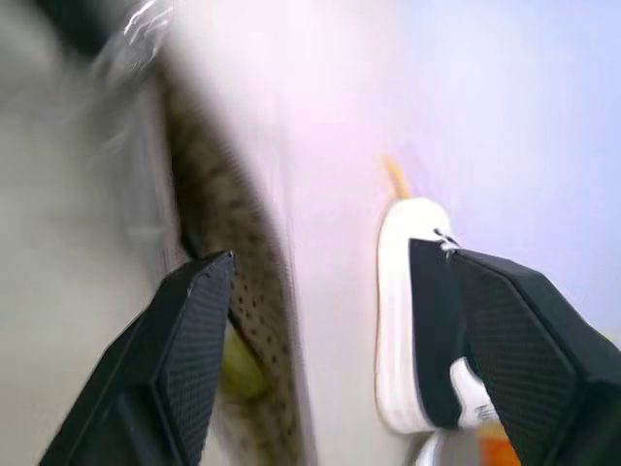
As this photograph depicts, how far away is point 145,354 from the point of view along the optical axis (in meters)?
0.06

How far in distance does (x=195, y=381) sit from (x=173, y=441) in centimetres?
1.1

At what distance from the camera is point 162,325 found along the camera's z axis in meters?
0.07

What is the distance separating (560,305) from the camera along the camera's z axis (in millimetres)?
68

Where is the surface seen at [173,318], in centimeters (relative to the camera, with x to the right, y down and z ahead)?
(-2.3, 1.5, 6.6)

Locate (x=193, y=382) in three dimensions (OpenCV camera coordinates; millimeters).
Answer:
(-20, 27, 69)

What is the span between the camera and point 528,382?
0.07m

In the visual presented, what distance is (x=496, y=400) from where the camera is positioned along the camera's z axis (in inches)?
3.14

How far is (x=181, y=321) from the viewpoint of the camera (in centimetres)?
6.7

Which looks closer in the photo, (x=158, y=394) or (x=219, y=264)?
(x=158, y=394)

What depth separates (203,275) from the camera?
8.0 cm

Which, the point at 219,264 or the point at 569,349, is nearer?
the point at 569,349

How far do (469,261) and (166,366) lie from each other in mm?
71

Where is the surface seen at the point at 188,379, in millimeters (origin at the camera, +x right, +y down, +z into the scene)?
(-21, 26, 67)

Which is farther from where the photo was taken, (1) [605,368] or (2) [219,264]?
(2) [219,264]

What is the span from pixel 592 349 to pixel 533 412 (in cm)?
1.6

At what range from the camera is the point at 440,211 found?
16.78 inches

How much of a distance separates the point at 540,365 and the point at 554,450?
13 millimetres

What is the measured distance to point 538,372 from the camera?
64 mm
